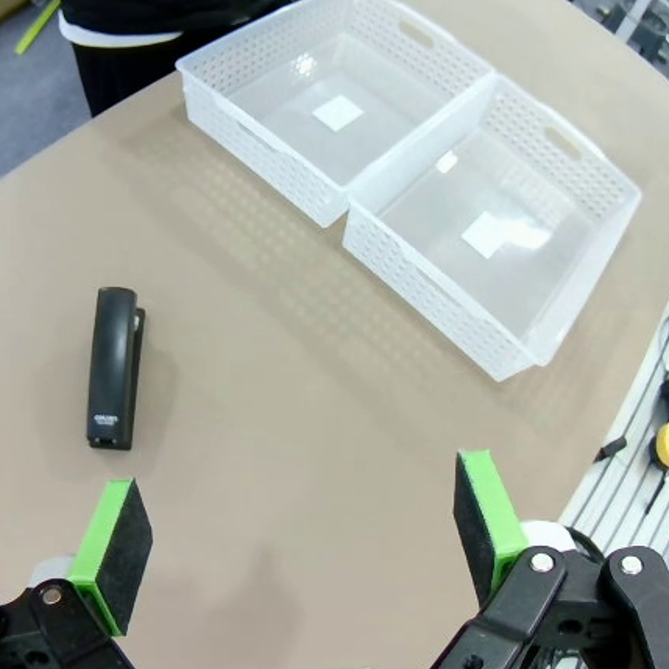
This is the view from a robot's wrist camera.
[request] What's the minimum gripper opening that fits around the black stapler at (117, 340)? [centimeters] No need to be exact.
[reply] 4 centimeters
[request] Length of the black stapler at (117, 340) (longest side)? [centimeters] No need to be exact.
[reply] 12 centimeters
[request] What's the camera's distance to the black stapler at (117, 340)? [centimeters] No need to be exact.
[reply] 40 centimeters
